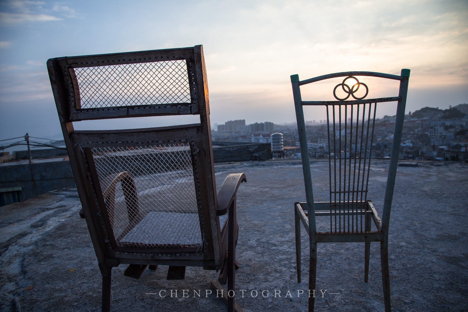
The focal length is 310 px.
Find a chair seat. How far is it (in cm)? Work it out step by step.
Pixel: (165, 231)
Edge pixels: (118, 242), (225, 222)
Size in the image = sqrt((225 - 118)^2 + (242 - 222)^2) = 109 px
Real size ≈ 45.8 cm
Distance from the camera = focal length * real size / size in the image = 310 * 45.8 / 109 = 130.3 cm
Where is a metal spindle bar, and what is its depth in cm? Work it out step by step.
Pixel: (364, 161)
Edge pixels: (361, 230), (369, 103)
Size in the image = sqrt((369 - 361)^2 + (230 - 103)^2) = 127 px
Real size ≈ 50.2 cm
Distance from the camera = focal length * real size / size in the image = 310 * 50.2 / 127 = 122.5 cm
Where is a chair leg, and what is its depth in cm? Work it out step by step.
Pixel: (297, 242)
Edge pixels: (295, 204), (298, 281)
Size in the image = sqrt((298 - 295)^2 + (281 - 204)^2) = 77 px
Real size ≈ 39.6 cm
Distance from the camera = focal length * real size / size in the image = 310 * 39.6 / 77 = 159.4 cm
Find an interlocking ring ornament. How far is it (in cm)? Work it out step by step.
Pixel: (350, 89)
Edge pixels: (333, 91), (367, 87)
Size in the image = sqrt((367 - 333)^2 + (91 - 87)^2) = 34 px
Real size ≈ 13.0 cm
Distance from the camera = focal length * real size / size in the image = 310 * 13.0 / 34 = 118.5 cm
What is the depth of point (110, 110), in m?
1.106
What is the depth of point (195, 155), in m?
1.131
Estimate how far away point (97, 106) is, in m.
1.120
